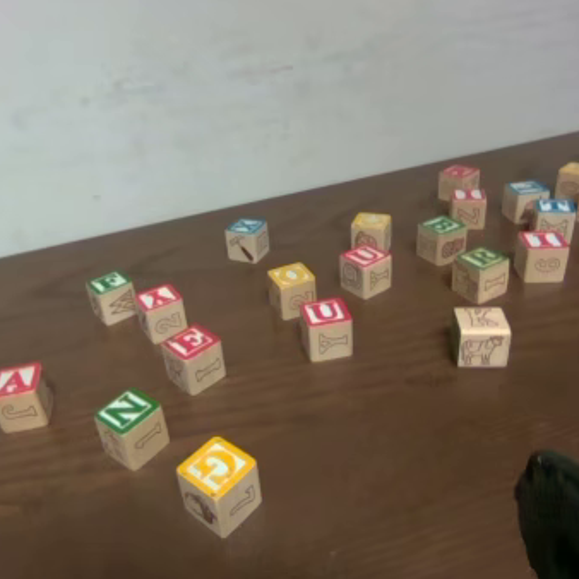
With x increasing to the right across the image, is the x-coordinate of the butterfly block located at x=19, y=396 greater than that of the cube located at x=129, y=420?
No.
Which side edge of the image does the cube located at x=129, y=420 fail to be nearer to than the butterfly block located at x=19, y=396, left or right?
Left.
